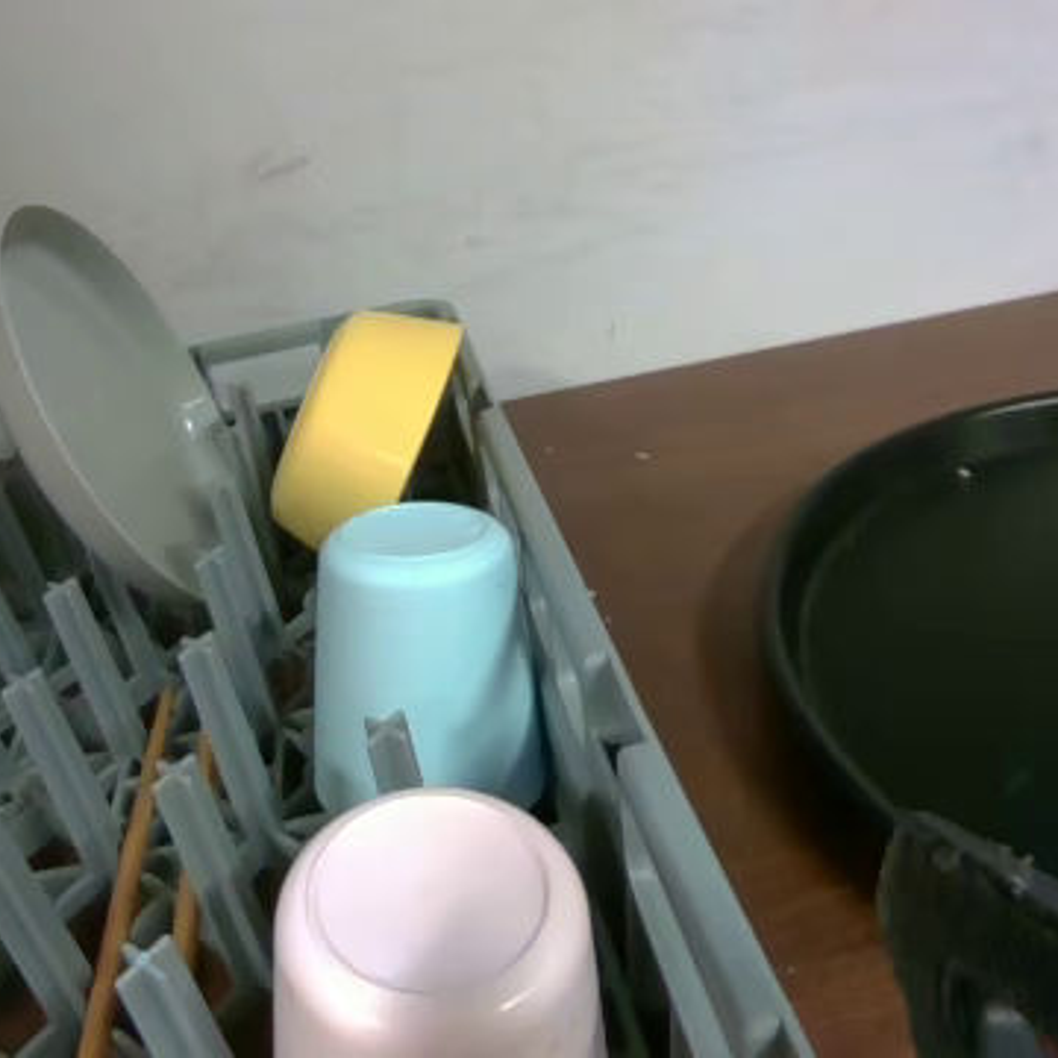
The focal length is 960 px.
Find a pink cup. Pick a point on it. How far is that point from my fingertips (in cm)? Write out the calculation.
Where the fingertips would meet: pixel (416, 868), depth ≈ 9.5 cm
Pink cup: pixel (430, 927), depth ≈ 17.1 cm
Ahead = object depth - fingertip depth = 17.1 - 9.5 = 7.6 cm
Right of the fingertips ≈ 0.2 cm
Down from the fingertips ≈ 3.7 cm
Total distance = sqrt(ahead^2 + right^2 + down^2) = sqrt(7.6^2 + 0.2^2 + 3.7^2) = 8.5 cm
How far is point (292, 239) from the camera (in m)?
0.569
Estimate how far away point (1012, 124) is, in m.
0.565
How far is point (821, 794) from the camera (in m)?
0.307
